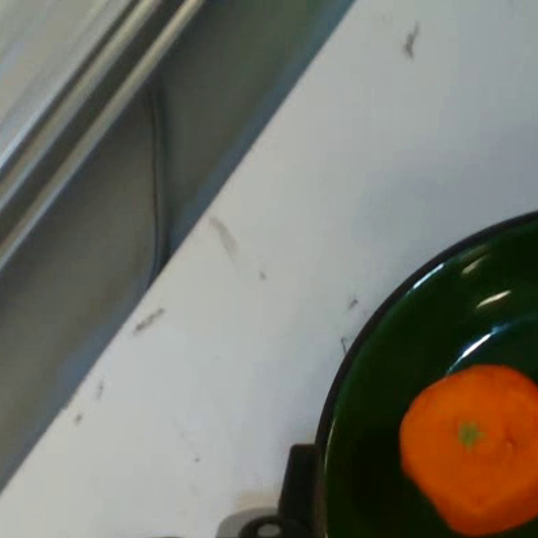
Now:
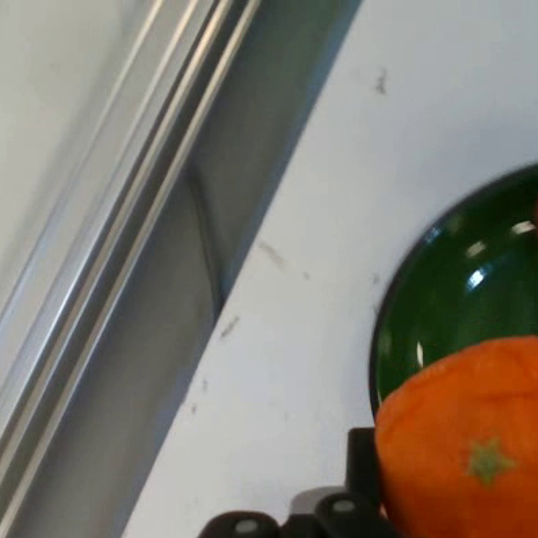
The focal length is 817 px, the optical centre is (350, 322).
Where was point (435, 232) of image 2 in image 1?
[443, 265]
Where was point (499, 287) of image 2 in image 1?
[515, 357]
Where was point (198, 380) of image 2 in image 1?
[93, 379]
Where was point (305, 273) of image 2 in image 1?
[262, 271]
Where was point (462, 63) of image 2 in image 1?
[523, 41]
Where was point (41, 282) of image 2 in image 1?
out of view
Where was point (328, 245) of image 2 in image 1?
[299, 242]
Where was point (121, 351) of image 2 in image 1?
[24, 294]
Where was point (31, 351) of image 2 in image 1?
out of view
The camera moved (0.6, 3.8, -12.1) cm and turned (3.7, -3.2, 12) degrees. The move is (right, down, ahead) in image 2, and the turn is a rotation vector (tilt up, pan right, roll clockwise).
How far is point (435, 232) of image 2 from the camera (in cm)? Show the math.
In image 1: (443, 265)
Lens distortion: small
Without the rotation = (443, 265) rotated by (-3.7, 3.2, -12) degrees = (480, 294)
Parallax in y = 294 − 232 = 62 px
Pixels from centre = 294 − 322 = -28 px
Depth = (focal length × move down − pixels from centre × move ahead) ÷ parallax = (817 × 3.8 − (-28) × (-12.1)) ÷ 62 = (3104.6 − 338.8) ÷ 62 = 2765.8 ÷ 62 = 44.6 cm
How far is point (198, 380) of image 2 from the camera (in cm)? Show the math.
In image 1: (93, 379)
Lens distortion: small
Without the rotation = (93, 379) rotated by (-3.7, 3.2, -12) degrees = (163, 478)
Parallax in y = 478 − 380 = 98 px
Pixels from centre = 478 − 322 = 156 px
Depth = (focal length × move down − pixels from centre × move ahead) ÷ parallax = (817 × 3.8 − 156 × (-12.1)) ÷ 98 = (3104.6 − (-1887.6)) ÷ 98 = 4992.2 ÷ 98 = 50.9 cm
